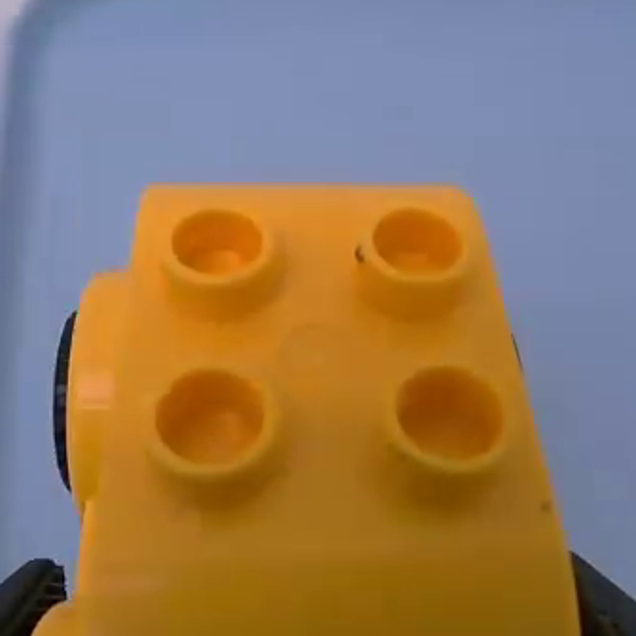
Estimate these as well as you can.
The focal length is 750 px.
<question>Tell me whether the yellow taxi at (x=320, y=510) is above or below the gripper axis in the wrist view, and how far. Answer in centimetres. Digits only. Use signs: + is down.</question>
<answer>-2.9</answer>
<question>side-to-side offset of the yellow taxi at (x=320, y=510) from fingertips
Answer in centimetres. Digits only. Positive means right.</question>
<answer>0.2</answer>
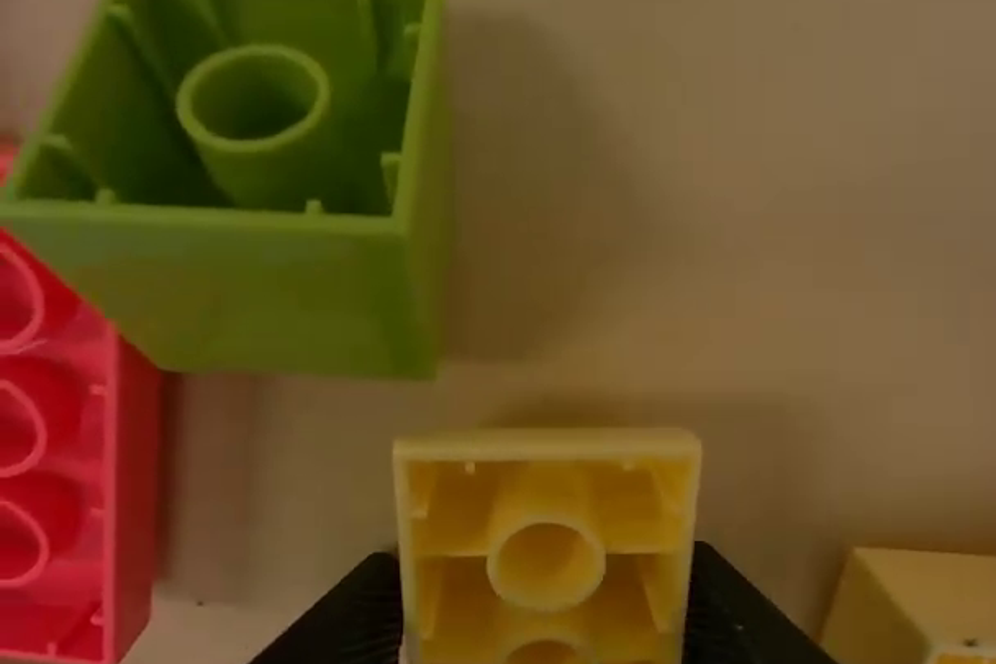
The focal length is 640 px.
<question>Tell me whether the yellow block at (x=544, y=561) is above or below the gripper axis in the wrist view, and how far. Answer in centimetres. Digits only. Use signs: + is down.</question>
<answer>-1.4</answer>
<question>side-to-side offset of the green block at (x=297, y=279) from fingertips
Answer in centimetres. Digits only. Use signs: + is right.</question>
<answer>-2.2</answer>
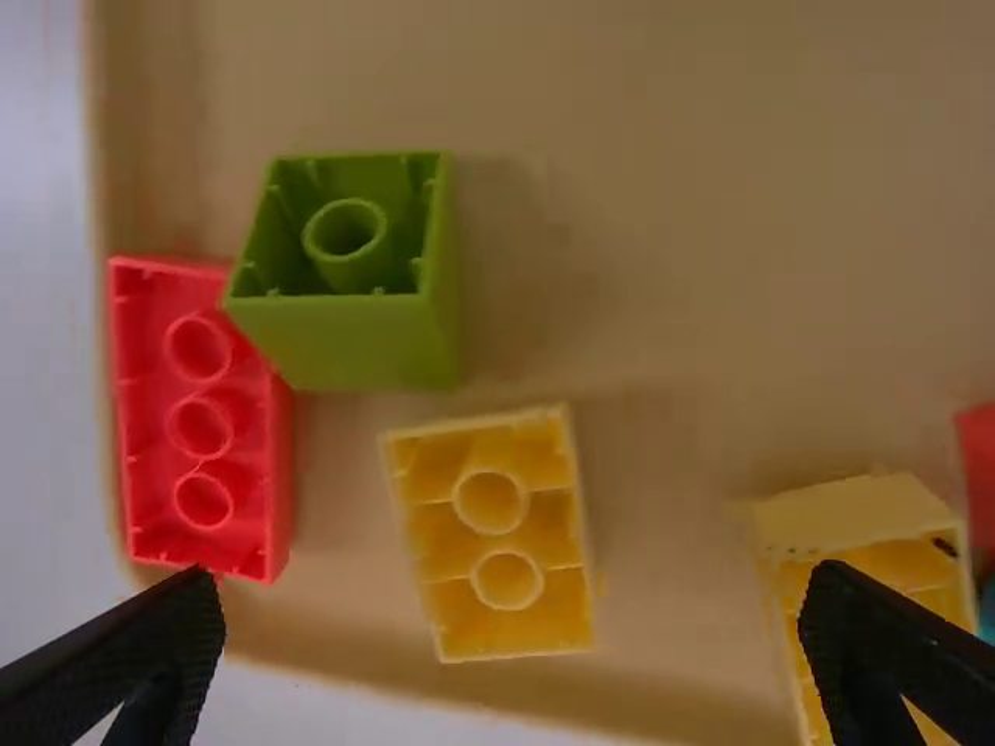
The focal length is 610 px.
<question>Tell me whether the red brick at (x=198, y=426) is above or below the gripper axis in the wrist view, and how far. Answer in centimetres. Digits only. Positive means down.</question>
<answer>-0.8</answer>
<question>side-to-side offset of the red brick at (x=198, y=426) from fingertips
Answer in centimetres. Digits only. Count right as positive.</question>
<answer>-6.6</answer>
